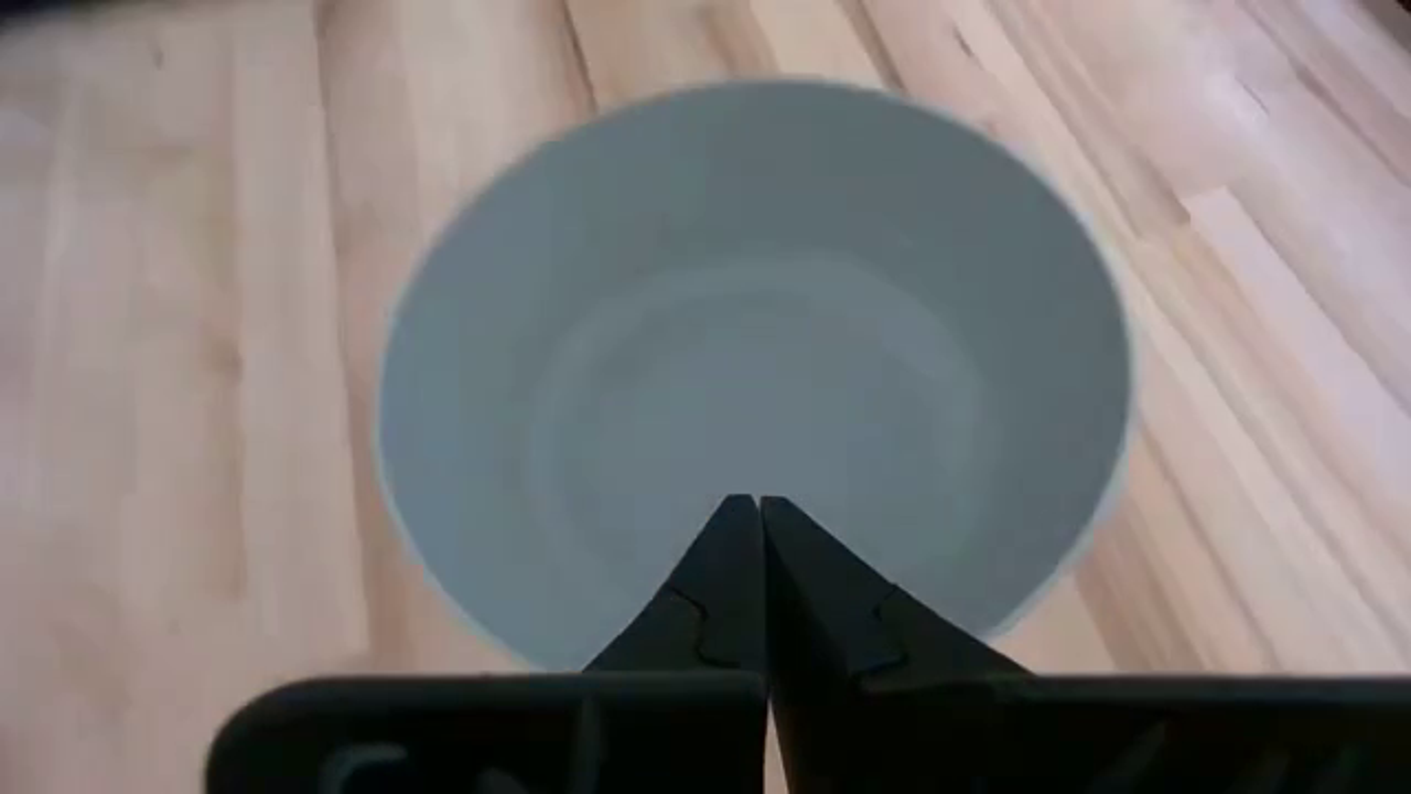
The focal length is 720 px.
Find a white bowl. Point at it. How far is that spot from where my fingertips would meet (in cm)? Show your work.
Where the fingertips would meet: at (771, 524), depth ≈ 10.9 cm
White bowl: at (766, 296), depth ≈ 22.4 cm
Ahead = object depth − fingertip depth = 22.4 − 10.9 = 11.5 cm
Right of the fingertips ≈ 0.9 cm
Down from the fingertips ≈ -5.1 cm
Distance = √(ahead² + right² + down²) = √(11.5² + 0.9² + (-5.1)²) = 12.6 cm
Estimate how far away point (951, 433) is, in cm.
19.8
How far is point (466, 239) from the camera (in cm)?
17.8
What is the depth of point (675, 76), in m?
0.36
